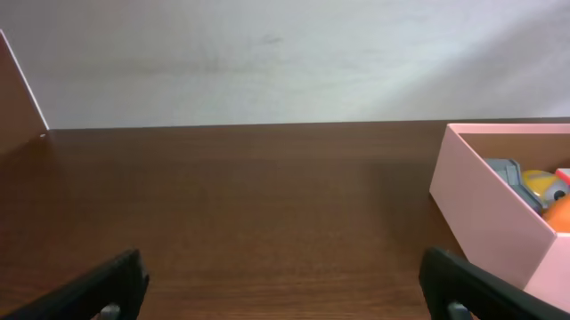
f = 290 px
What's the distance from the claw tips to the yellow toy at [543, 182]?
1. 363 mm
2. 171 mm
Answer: 1.
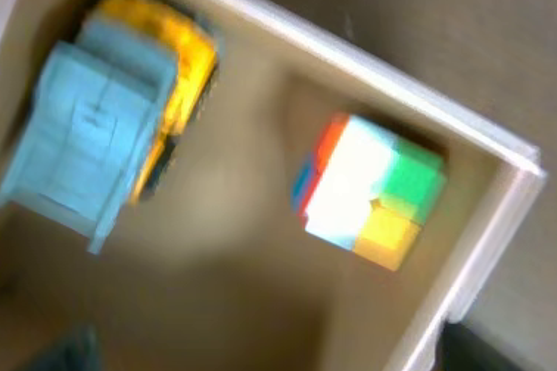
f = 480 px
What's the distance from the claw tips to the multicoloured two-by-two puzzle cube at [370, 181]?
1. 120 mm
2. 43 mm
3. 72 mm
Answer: 1.
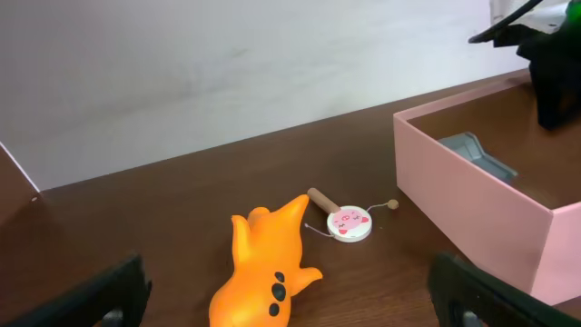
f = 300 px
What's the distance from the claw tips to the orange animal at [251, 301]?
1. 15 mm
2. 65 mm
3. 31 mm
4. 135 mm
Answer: 4.
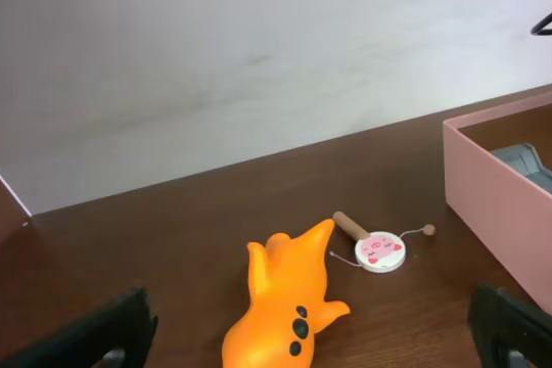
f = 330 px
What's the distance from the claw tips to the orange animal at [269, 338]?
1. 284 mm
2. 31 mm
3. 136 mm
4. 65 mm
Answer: 3.
